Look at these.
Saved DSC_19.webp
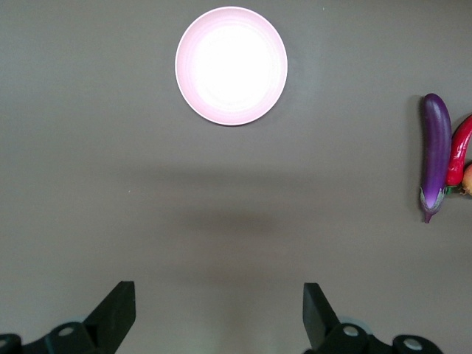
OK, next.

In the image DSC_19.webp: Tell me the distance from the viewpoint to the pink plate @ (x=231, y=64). 513 mm
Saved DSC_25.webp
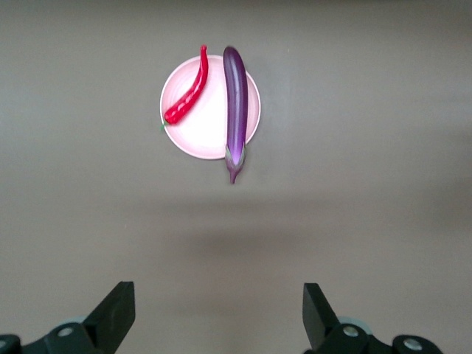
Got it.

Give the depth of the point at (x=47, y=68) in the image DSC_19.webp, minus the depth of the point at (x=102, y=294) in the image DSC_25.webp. -108 mm
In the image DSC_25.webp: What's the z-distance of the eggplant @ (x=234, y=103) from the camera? 523 mm
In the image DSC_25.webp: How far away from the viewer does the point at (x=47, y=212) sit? 613 mm
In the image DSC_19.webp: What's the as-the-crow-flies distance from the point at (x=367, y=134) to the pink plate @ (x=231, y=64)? 287 mm
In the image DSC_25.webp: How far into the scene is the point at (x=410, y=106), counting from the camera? 570 mm
